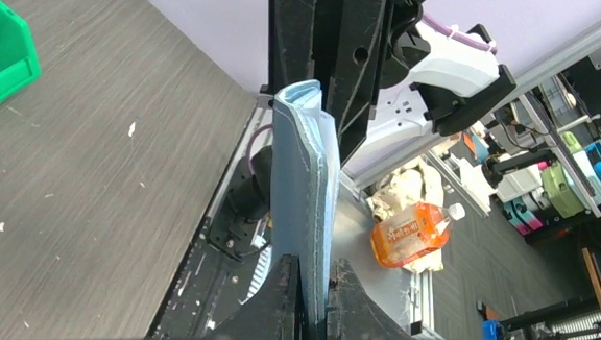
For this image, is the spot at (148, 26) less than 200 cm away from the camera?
yes
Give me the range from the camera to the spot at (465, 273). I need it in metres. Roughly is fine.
It's about 3.41 m away.
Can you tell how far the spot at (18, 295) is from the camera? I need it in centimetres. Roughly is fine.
45 cm from the camera.
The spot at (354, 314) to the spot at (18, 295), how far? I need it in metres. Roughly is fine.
roughly 0.48 m
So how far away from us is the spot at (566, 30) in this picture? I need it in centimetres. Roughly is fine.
It's roughly 77 cm from the lens.
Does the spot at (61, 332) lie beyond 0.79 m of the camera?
no
